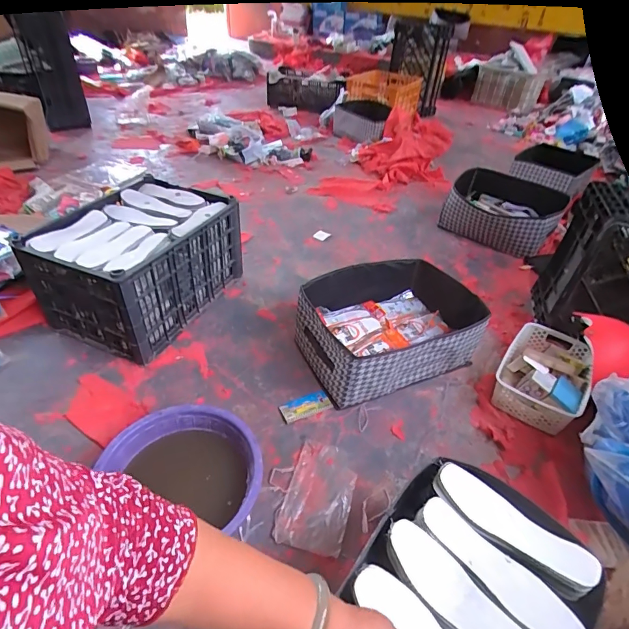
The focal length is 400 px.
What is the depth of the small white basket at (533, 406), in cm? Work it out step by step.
Opposite edges: (568, 335), (526, 424)
Real size ≈ 25.2 cm
Size in the image = √((568 - 526)² + (424 - 335)²) = 98 px
Distance = focal length · real size / size in the image = 400 · 25.2 / 98 = 102.9 cm
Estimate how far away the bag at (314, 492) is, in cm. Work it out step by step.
Opposite edges: (329, 445), (303, 551)
Real size ≈ 21.7 cm
Size in the image = √((329 - 303)² + (551 - 445)²) = 109 px
Distance = focal length · real size / size in the image = 400 · 21.7 / 109 = 79.6 cm
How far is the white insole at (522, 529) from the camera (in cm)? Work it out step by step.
Opposite edges: (436, 476), (598, 584)
Real size ≈ 28.5 cm
Size in the image = √((598 - 436)² + (584 - 476)²) = 195 px
Distance = focal length · real size / size in the image = 400 · 28.5 / 195 = 58.5 cm
